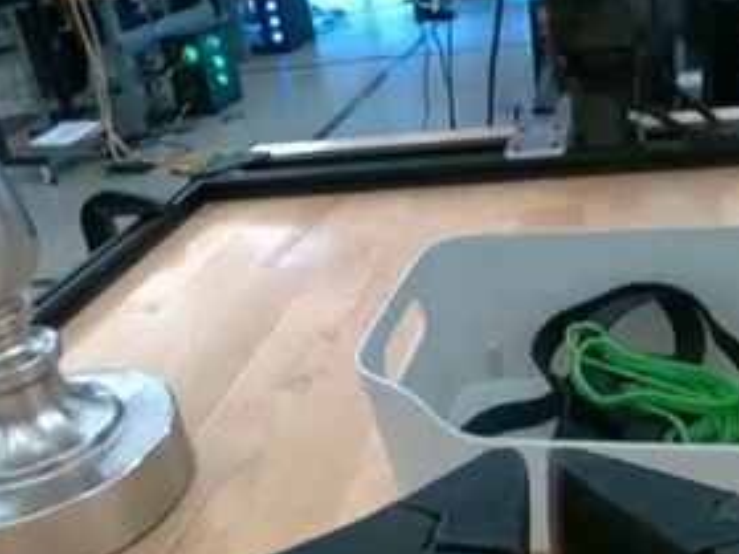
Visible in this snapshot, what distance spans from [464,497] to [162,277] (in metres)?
0.609

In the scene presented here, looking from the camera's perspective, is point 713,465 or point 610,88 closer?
point 713,465

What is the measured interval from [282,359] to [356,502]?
0.492 feet

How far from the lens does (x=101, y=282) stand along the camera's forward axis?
25.99 inches

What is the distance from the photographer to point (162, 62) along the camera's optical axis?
4191 mm

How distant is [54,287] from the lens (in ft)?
2.072

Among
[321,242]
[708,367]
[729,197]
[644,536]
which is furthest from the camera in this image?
[321,242]

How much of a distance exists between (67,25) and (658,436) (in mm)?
4231

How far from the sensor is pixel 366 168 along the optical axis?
0.773 m

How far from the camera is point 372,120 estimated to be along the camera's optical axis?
3.401 metres

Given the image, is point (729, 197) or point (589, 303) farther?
point (729, 197)

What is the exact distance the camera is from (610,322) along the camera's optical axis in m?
0.386

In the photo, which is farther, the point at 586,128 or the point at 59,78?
the point at 59,78

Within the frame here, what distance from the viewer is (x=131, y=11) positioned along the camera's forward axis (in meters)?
4.219

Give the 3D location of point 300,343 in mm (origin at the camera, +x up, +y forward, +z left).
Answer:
(-41, 525, 41)

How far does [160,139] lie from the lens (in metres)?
3.950

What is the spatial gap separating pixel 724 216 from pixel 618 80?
0.165m

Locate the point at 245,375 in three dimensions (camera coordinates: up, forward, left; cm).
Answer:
(-5.7, 50.2, 7.1)

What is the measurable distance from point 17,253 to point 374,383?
16.2 centimetres

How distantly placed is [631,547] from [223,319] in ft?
1.697

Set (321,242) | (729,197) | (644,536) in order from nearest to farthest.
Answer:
(644,536) < (729,197) < (321,242)

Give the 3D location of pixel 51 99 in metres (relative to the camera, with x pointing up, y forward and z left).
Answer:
(0.822, 4.206, 1.474)

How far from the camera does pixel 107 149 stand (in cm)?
394.5
